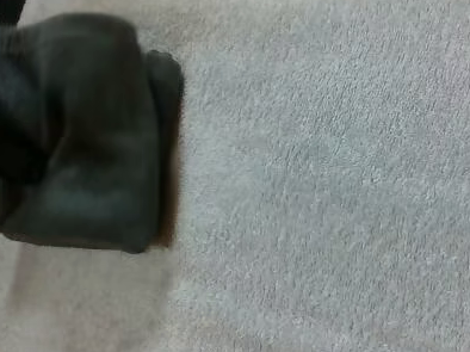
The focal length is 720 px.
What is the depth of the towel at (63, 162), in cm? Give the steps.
Actual size ≈ 15.7 cm
Endpoints: (61, 245), (69, 14)
Apparent size = √((69 - 61)² + (245 - 14)²) = 231 px
Distance from the camera = focal length × actual size / apparent size = 720 × 15.7 / 231 = 48.9 cm
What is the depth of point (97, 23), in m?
0.50
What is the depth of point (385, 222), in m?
0.42
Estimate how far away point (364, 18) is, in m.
0.46
